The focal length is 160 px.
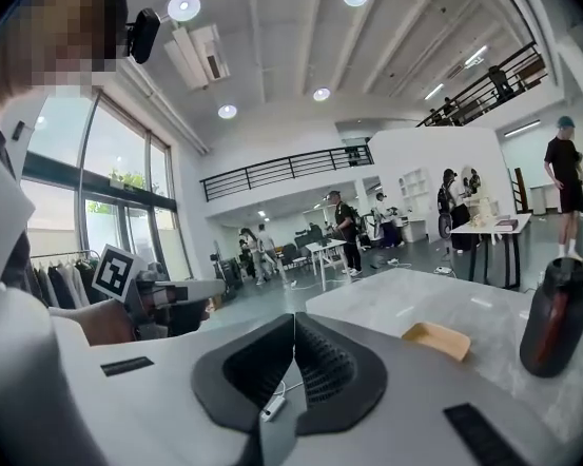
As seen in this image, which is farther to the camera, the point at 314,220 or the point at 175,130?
the point at 314,220

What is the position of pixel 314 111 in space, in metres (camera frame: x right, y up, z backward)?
(0.831, 4.520, -5.035)

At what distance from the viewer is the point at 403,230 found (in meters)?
3.789

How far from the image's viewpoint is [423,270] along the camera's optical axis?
1.984 metres

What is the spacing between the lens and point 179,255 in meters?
3.382

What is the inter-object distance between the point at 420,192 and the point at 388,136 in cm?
193.1

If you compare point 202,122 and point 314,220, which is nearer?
point 202,122

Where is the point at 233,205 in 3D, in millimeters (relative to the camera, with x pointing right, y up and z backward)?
(-1775, 858, -4689)

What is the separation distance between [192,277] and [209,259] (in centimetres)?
72.6

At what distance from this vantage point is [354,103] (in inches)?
200.86

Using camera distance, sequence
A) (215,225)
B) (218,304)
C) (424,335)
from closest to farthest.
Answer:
(424,335) → (218,304) → (215,225)

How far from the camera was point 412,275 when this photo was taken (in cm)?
69.3

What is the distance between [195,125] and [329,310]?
6753mm

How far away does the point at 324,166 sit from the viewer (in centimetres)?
507.4

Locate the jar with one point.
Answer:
[556,318]

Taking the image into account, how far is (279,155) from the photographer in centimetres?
497.8

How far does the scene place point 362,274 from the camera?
107.90 inches

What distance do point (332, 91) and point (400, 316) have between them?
7.517 metres
